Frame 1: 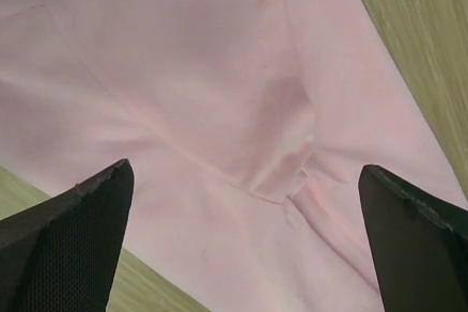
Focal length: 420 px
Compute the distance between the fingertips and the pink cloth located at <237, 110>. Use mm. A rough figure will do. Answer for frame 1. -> 125 millimetres
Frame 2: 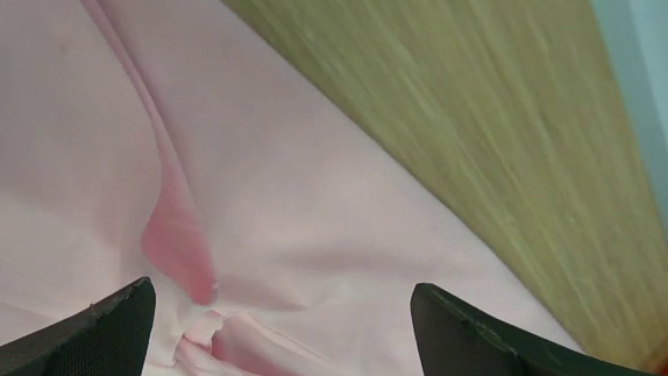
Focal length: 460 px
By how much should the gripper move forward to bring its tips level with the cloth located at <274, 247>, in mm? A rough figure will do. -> 61 millimetres
